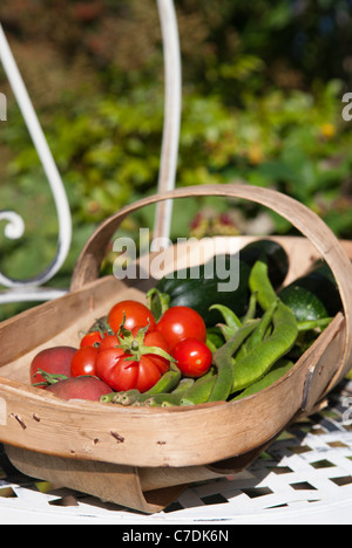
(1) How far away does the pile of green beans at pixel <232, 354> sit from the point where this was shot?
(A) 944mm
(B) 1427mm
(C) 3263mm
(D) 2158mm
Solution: (A)
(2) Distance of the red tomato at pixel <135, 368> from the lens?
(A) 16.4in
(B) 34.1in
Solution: (B)
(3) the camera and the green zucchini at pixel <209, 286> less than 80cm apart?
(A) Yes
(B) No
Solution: (B)
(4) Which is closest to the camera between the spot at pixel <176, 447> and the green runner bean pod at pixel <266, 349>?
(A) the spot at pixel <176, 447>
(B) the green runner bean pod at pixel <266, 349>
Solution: (A)
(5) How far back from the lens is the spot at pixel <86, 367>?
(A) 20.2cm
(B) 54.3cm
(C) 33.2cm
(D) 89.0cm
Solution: (D)
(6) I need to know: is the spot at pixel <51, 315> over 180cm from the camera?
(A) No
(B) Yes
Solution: (A)
